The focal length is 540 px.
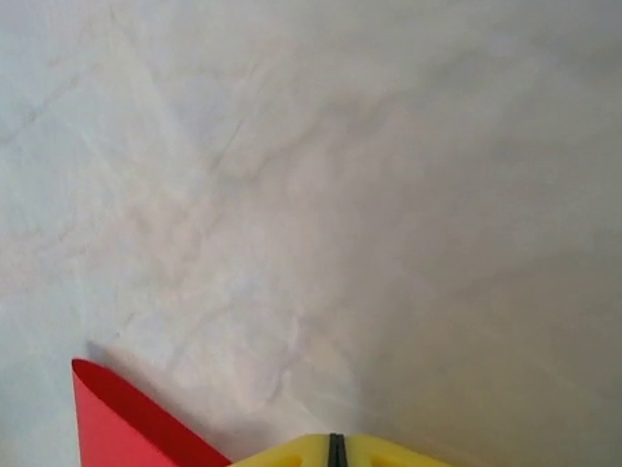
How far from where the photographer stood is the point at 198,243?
0.370ft

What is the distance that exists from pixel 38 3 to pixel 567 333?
0.13 m

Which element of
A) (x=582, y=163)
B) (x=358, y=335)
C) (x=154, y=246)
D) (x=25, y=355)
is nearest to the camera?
(x=582, y=163)

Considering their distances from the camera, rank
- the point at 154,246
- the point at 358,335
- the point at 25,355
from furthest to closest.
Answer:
the point at 25,355
the point at 154,246
the point at 358,335

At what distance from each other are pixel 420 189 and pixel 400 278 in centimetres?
1.4

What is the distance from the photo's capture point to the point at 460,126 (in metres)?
0.07

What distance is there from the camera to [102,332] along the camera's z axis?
0.482 feet

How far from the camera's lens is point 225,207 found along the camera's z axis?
0.10 meters

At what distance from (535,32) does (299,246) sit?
1.96 inches

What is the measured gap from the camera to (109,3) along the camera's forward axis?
0.372 feet

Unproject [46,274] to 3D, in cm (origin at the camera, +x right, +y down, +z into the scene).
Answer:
(-7.7, 1.2, 16.0)

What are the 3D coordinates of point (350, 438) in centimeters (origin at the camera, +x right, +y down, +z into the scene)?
(0.6, 3.2, 8.3)

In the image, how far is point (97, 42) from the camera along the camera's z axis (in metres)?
0.12

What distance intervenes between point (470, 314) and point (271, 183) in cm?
4.1

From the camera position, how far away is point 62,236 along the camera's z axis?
14.9cm

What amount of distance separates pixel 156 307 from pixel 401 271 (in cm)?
6.8

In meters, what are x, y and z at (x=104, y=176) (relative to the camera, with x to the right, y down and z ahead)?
(-0.048, -0.013, 0.129)

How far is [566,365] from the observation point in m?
0.07

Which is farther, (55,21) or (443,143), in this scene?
(55,21)

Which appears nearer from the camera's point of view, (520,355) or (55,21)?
(520,355)

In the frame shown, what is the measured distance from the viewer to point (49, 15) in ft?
0.42

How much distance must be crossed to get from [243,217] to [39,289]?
0.10m

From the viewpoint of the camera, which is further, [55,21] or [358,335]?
[55,21]
